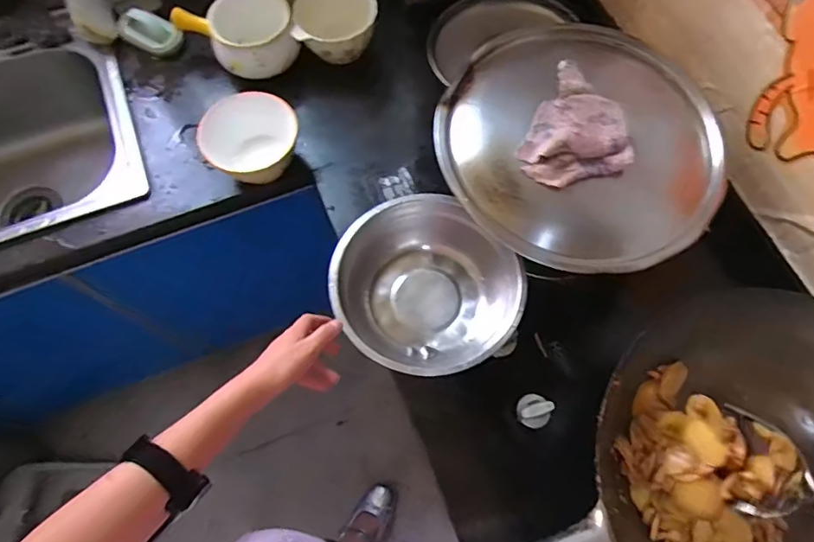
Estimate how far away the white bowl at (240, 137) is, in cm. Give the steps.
Opposite edges: (195, 137), (297, 137)
Real size ≈ 14.4 cm
Size in the image = 297 - 195 = 102 px
Focal length ≈ 510 px
Depth = focal length · real size / size in the image = 510 · 14.4 / 102 = 72.0 cm
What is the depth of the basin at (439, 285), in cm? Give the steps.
Opposite edges: (328, 285), (527, 285)
Real size ≈ 25.0 cm
Size in the image = 527 - 328 = 199 px
Depth = focal length · real size / size in the image = 510 · 25.0 / 199 = 64.1 cm
